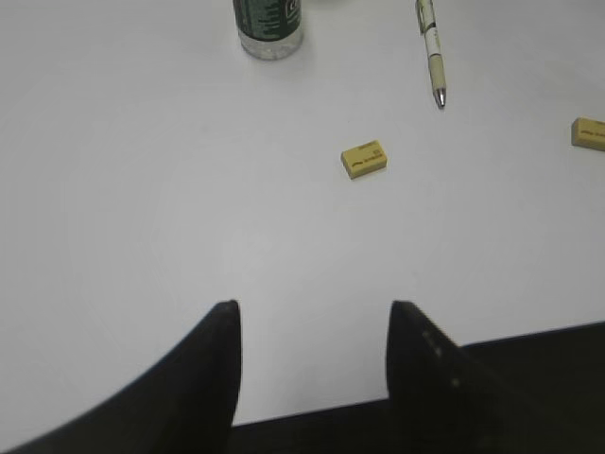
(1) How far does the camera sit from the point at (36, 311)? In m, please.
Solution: 0.327 m
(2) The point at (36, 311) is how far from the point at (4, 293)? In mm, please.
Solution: 29 mm
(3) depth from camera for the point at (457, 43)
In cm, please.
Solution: 43.9 cm
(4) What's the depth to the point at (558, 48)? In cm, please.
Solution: 43.6 cm
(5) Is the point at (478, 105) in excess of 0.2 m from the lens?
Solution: yes
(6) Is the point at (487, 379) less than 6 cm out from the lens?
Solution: no
